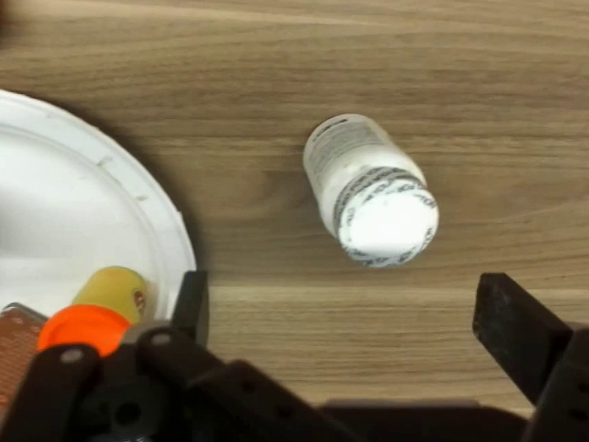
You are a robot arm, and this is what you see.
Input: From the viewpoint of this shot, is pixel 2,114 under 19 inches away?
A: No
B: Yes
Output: B: Yes
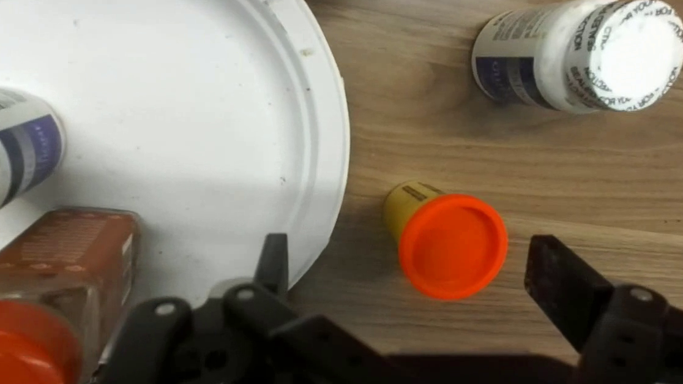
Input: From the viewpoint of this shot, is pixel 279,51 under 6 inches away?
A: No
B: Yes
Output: A: No
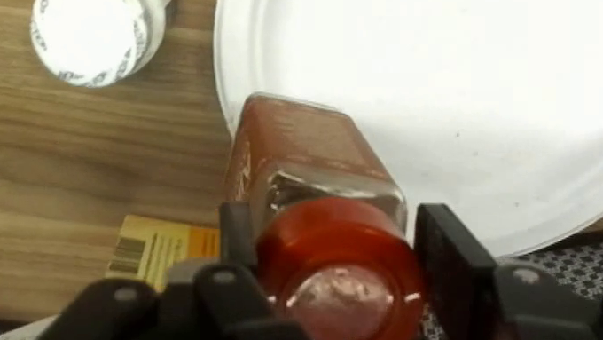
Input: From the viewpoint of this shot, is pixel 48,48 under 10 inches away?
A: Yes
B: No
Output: A: Yes
